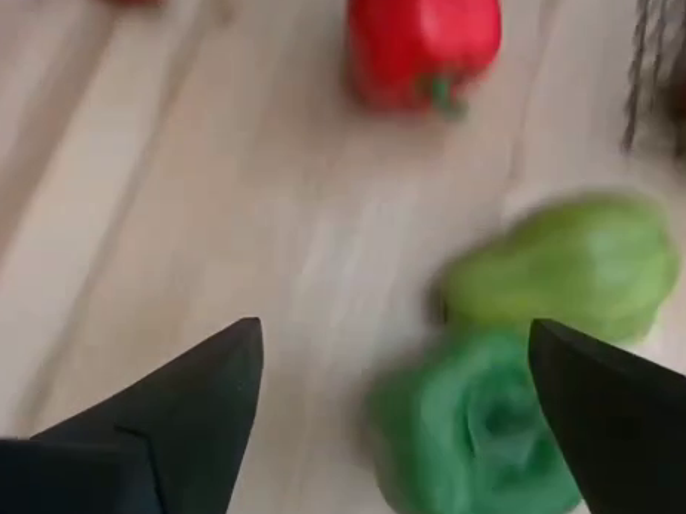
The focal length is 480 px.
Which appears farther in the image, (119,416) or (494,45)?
(494,45)

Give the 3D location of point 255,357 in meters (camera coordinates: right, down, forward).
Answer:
(-0.018, 0.021, 0.100)

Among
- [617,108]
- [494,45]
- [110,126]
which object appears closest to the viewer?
[494,45]

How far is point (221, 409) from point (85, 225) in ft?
0.648

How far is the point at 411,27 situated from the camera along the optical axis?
0.208 metres

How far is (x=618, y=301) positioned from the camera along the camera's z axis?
0.629 feet

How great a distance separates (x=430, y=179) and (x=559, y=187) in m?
0.072

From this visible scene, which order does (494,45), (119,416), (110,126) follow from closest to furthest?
1. (119,416)
2. (494,45)
3. (110,126)

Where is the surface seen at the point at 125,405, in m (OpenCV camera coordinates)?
(-0.030, 0.020, 0.066)

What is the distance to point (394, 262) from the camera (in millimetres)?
245

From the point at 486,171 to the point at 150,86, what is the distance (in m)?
0.190

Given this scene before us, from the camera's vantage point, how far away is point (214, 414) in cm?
7.8

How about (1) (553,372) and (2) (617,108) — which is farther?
(2) (617,108)

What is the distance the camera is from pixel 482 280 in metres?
0.207

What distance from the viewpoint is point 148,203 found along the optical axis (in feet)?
0.807

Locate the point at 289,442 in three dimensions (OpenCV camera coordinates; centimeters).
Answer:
(-2.4, 8.4, 21.8)

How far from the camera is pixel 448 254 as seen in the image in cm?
24.7

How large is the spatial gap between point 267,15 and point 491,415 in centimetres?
24.9

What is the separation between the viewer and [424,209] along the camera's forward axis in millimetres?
254

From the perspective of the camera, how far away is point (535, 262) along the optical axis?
20.0 centimetres

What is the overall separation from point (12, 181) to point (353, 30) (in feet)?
0.612

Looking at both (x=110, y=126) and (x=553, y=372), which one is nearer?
(x=553, y=372)

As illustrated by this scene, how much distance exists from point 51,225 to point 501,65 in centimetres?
26.1
